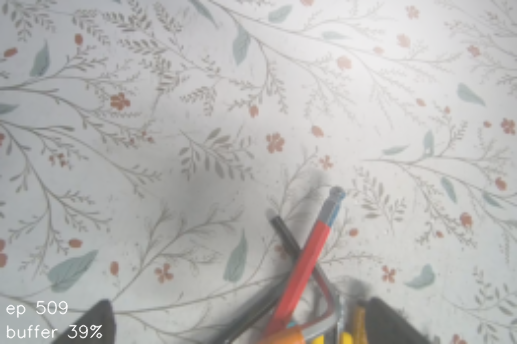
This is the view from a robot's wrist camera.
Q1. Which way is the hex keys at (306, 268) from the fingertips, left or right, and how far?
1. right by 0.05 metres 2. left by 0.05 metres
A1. 1. right by 0.05 metres

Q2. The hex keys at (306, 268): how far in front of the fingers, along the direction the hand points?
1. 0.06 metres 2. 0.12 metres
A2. 1. 0.06 metres

